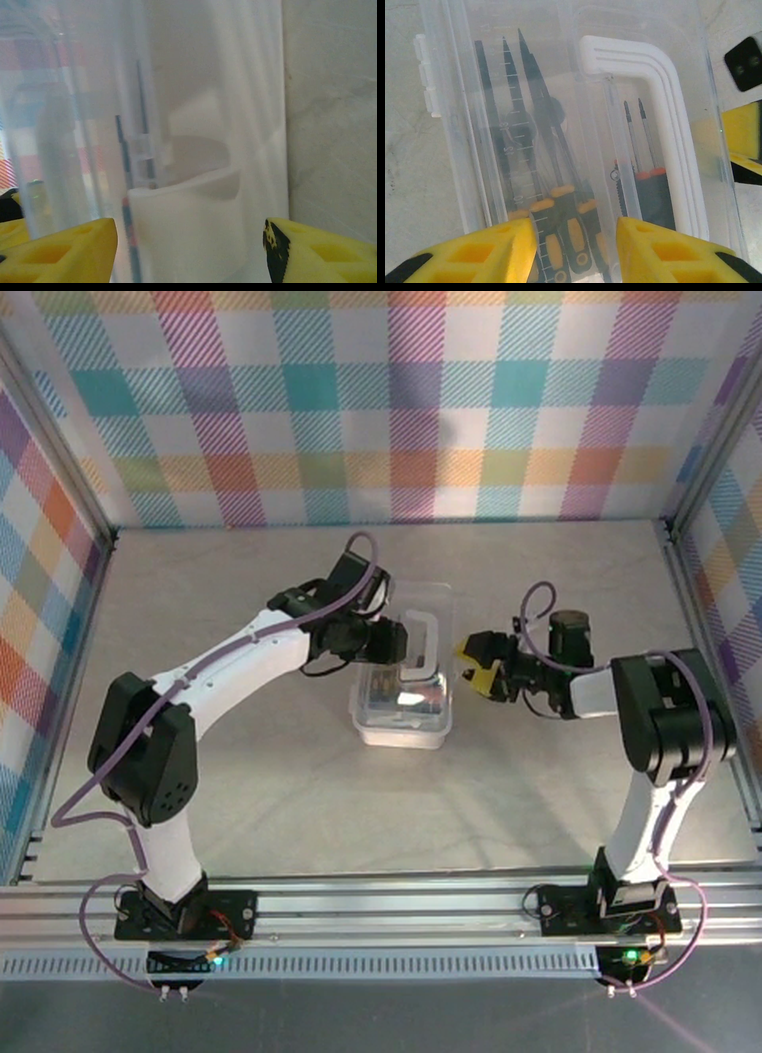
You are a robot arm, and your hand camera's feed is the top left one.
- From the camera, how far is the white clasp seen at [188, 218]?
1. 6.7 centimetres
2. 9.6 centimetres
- 2.
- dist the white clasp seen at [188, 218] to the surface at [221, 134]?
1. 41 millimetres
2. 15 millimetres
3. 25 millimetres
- 1.
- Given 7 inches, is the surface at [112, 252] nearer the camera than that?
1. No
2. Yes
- 2.
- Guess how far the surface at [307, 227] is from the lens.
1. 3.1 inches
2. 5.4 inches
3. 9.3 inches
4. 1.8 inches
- 1.
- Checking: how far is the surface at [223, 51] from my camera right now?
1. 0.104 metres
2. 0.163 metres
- 1.
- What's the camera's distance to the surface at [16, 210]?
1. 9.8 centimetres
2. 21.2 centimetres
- 2.
